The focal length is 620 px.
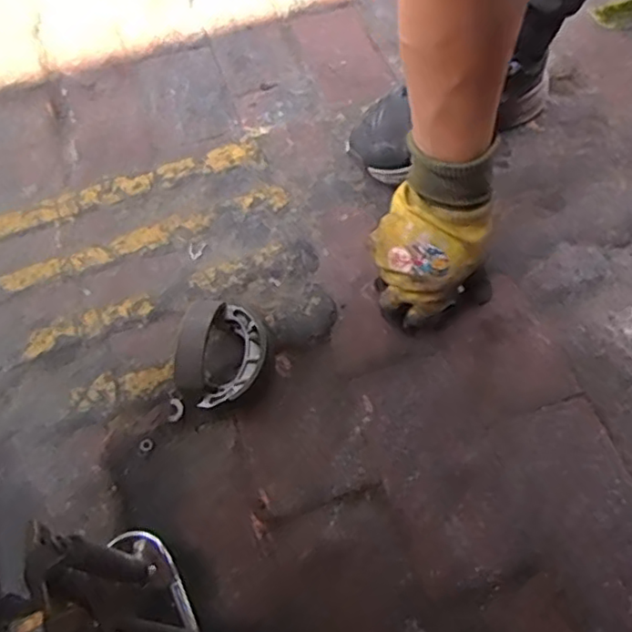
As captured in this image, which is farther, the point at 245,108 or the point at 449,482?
the point at 245,108

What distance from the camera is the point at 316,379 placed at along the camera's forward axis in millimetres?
562

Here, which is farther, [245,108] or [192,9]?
[192,9]

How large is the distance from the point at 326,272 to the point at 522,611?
0.337 m

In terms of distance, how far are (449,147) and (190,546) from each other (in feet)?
1.193

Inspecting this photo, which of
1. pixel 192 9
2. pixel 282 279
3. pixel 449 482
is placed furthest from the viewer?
pixel 192 9

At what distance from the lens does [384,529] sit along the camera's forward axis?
499 mm

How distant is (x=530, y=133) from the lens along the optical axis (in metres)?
0.703

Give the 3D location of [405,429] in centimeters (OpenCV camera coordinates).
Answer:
(7.8, 9.8, 53.8)

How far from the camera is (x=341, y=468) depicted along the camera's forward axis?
0.523 m

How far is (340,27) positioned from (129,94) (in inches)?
11.30

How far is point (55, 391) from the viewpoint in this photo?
564mm

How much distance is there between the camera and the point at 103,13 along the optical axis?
0.836 metres

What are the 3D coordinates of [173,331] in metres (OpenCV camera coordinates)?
(-0.135, 0.014, 0.590)

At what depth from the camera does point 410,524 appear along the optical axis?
19.67 inches

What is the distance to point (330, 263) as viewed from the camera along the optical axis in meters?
0.622

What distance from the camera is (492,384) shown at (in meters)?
0.559

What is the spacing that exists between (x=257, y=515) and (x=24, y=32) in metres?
0.732

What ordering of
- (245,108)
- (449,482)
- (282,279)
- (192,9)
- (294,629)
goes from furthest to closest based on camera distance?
(192,9)
(245,108)
(282,279)
(449,482)
(294,629)

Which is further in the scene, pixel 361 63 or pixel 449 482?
pixel 361 63

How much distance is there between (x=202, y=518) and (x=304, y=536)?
8.5cm

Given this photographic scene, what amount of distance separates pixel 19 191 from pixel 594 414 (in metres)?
0.629

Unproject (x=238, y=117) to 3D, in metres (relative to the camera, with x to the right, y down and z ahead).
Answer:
(-0.092, -0.235, 0.737)
